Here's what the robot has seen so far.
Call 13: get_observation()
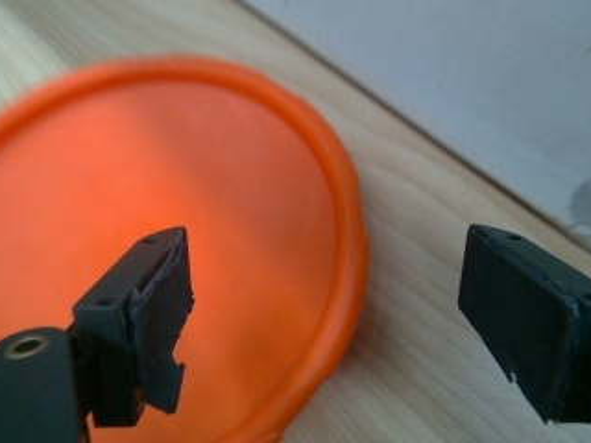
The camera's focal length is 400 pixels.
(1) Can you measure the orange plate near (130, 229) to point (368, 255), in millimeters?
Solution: Around 79 mm.
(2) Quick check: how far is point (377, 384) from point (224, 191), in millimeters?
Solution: Around 79 mm.
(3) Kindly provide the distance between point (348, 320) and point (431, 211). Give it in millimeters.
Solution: Around 61 mm.
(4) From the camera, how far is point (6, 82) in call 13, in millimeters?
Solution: Around 185 mm.
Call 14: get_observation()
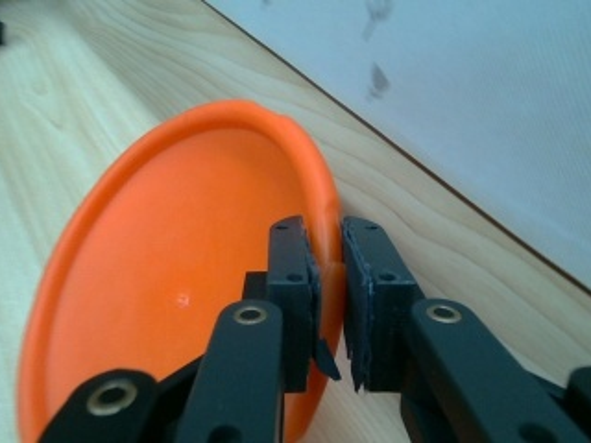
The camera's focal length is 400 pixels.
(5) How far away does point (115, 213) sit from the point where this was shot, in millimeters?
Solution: Around 197 mm.
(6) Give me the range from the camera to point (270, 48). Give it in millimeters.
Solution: Around 254 mm.
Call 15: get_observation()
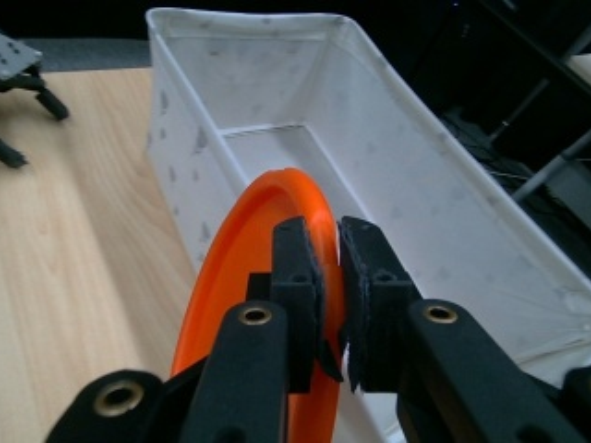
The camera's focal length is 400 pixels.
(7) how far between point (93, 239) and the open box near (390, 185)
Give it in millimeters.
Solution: Around 381 mm.
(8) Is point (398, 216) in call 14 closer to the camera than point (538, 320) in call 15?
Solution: Yep.
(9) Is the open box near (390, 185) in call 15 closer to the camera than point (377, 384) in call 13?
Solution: Nope.
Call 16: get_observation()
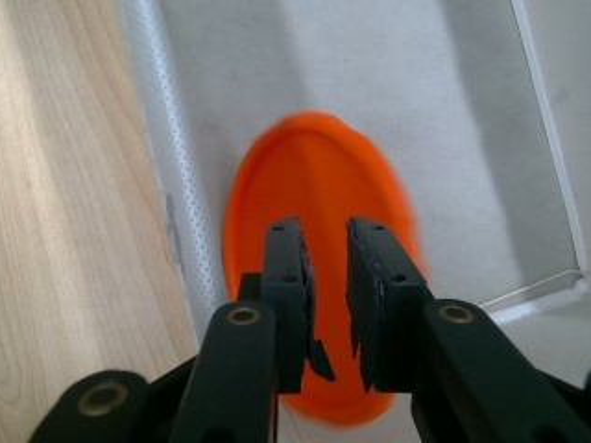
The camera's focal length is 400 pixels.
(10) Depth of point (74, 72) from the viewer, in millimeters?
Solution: Around 254 mm.
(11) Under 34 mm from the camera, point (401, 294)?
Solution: Nope.
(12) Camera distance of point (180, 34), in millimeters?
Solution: Around 267 mm.
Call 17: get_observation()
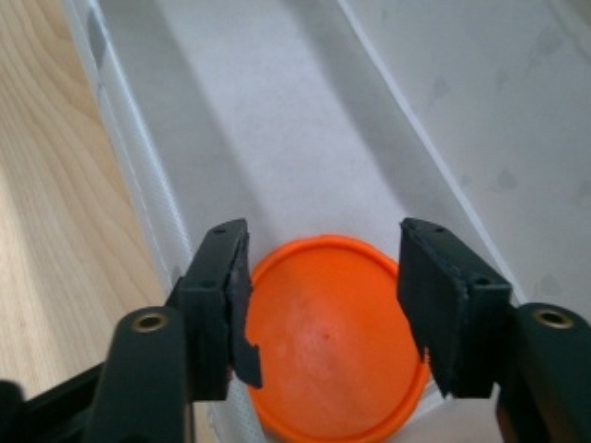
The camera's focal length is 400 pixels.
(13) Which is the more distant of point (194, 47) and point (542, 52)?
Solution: Point (194, 47).
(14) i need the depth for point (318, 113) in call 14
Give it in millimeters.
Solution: Around 224 mm.
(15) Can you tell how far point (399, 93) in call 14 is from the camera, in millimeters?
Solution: Around 169 mm.
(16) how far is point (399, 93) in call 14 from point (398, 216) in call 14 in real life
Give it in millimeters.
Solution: Around 53 mm.
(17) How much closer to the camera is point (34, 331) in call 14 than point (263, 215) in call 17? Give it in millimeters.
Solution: 164 mm.
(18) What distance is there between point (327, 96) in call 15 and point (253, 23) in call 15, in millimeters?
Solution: Around 175 mm.
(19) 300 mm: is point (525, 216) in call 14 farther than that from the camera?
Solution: Nope.
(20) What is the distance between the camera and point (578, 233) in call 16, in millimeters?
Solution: Around 305 mm.
